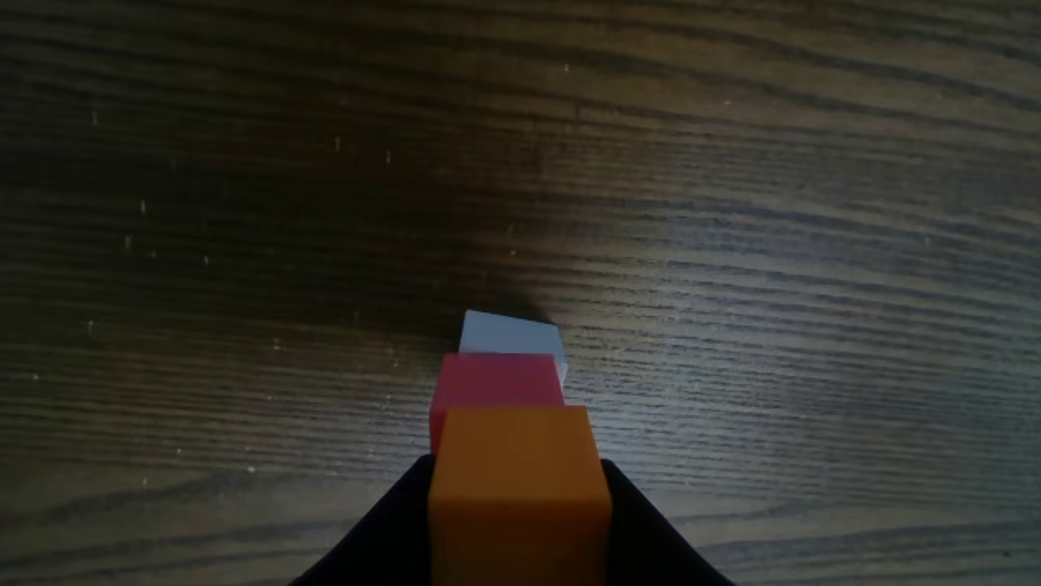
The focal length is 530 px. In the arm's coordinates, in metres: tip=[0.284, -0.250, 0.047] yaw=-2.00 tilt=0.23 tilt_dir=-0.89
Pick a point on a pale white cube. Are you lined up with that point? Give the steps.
Pale white cube: at (513, 336)
Spot straight below the gripper: (510, 489)
Gap right in the picture ≈ 0.003 m
Gap up in the picture ≈ 0.013 m
Picture right, in the arm's axes = (cos(yaw), sin(yaw)) = (cos(-2.00), sin(-2.00)) = (-0.416, -0.909)
Picture up, in the arm's axes = (-sin(yaw), cos(yaw)) = (0.909, -0.416)
Move = gap right × picture right + gap up × picture up = 0.003 × (-0.416, -0.909) + 0.013 × (0.909, -0.416) = (0.011, -0.008) m
Target = tip + move = (0.284, -0.250) + (0.011, -0.008) = (0.295, -0.258) m
Distance to move = √(0.011² + (-0.008)²) = 0.014 m
Lined up (within 0.02 m)? 0.014 < 0.02, so yes
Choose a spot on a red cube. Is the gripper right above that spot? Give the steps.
Red cube: at (495, 388)
Spot straight below the gripper: (510, 489)
Gap right in the picture ≈ -0.002 m
Gap up in the picture ≈ 0.012 m
Picture right, in the arm's axes = (cos(yaw), sin(yaw)) = (cos(-2.00), sin(-2.00)) = (-0.416, -0.909)
Picture up, in the arm's axes = (-sin(yaw), cos(yaw)) = (0.909, -0.416)
Move = gap right × picture right + gap up × picture up = -0.002 × (-0.416, -0.909) + 0.012 × (0.909, -0.416) = (0.012, -0.003) m
Target = tip + move = (0.284, -0.250) + (0.012, -0.003) = (0.296, -0.253) m
Distance to move = √(0.012² + (-0.003)²) = 0.012 m
Lined up (within 0.02 m)? 0.012 < 0.02, so yes
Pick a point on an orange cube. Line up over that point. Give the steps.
Orange cube: at (519, 487)
Spot straight below the gripper: (510, 489)
Gap right in the picture ≈ 0.001 m
Gap up in the picture ≈ 0.012 m
Picture right, in the arm's axes = (cos(yaw), sin(yaw)) = (cos(-2.00), sin(-2.00)) = (-0.416, -0.909)
Picture up, in the arm's axes = (-sin(yaw), cos(yaw)) = (0.909, -0.416)
Move = gap right × picture right + gap up × picture up = 0.001 × (-0.416, -0.909) + 0.012 × (0.909, -0.416) = (0.010, -0.006) m
Target = tip + move = (0.284, -0.250) + (0.010, -0.006) = (0.294, -0.256) m
Distance to move = √(0.010² + (-0.006)²) = 0.012 m
Lined up before moving (within 0.02 m)? 0.012 < 0.02, so yes
